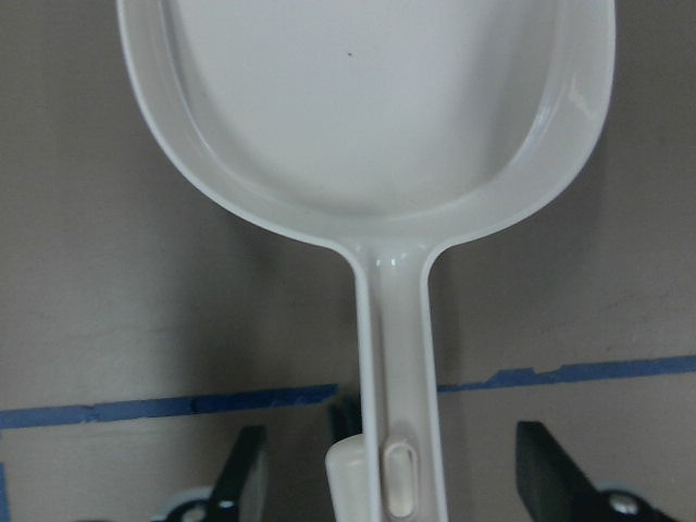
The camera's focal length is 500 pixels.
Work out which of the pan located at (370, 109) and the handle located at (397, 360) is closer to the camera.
The handle
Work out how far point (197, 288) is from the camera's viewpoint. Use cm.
About 26.9 cm
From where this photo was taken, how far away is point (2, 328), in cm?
About 26.2 cm
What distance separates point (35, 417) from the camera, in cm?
About 26.6 cm
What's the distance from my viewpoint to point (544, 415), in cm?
About 29.0 cm
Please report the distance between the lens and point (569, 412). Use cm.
About 29.1 cm
